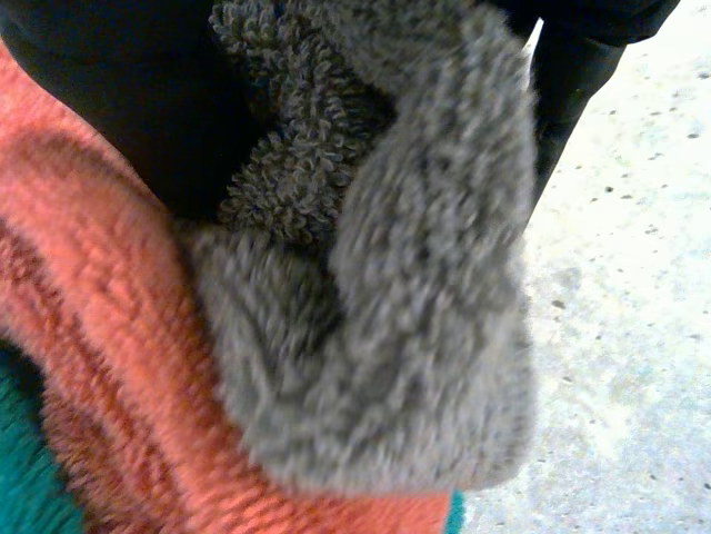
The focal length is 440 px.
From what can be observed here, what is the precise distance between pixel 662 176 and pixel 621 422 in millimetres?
273

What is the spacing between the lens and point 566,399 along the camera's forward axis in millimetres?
468

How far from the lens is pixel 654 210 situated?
480mm

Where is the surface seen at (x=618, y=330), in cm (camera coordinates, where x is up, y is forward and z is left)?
(-7.3, 46.9, -28.8)

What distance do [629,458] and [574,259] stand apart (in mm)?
214

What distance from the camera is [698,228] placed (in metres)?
0.470

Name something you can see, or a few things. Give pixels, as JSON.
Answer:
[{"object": "grey towel", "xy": [399, 278]}, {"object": "orange towel", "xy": [100, 366]}, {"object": "teal towel", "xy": [23, 477]}]

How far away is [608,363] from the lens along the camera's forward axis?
46.6 cm

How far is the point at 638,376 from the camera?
18.10 inches

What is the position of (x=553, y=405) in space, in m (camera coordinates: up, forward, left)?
(-0.153, 0.469, -0.218)

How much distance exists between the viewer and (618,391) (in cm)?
46.1

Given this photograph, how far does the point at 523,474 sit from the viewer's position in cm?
46.4

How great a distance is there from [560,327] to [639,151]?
0.219 meters

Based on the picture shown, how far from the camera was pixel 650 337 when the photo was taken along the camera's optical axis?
1.519 feet

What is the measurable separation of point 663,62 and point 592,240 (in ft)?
0.742
